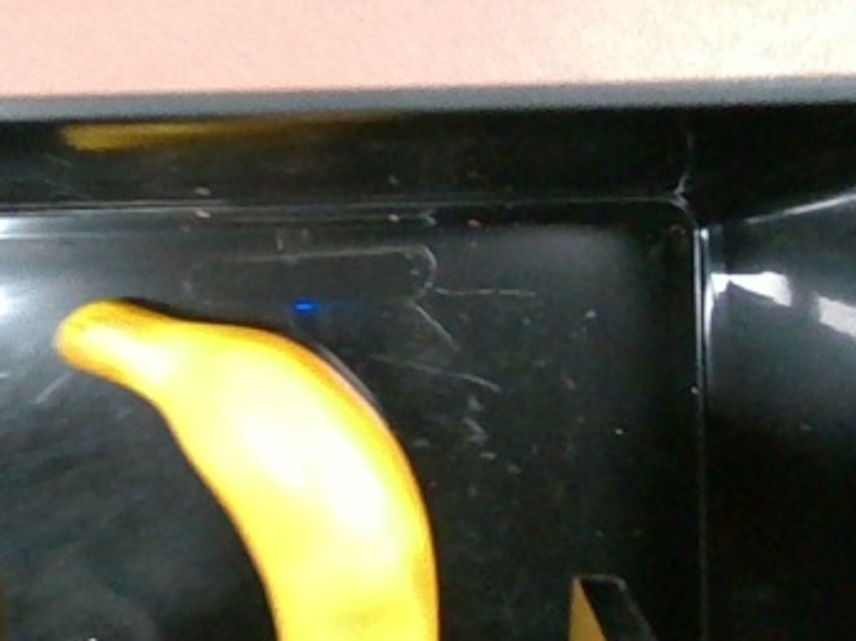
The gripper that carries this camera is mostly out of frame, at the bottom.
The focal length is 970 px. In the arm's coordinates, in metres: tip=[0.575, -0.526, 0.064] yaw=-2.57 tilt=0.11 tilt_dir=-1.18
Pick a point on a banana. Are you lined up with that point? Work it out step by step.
Banana: pixel (315, 485)
Spot straight below the gripper: (293, 577)
Gap right in the image ~ 0.005 m
Gap up in the image ~ 0.019 m
Image right, in the arm's axes = (cos(yaw), sin(yaw)) = (cos(-2.57), sin(-2.57)) = (-0.841, -0.541)
Image up, in the arm's axes = (-sin(yaw), cos(yaw)) = (0.541, -0.841)
Move = gap right * image right + gap up * image up = 0.005 * (-0.841, -0.541) + 0.019 * (0.541, -0.841) = (0.006, -0.019) m
New position = tip + move = (0.575, -0.526) + (0.006, -0.019) = (0.581, -0.545) m
Length of the move = sqrt(0.006**2 + (-0.019)**2) = 0.01992 m
Lined up (within 0.02 m)? 0.01992 < 0.02, so yes
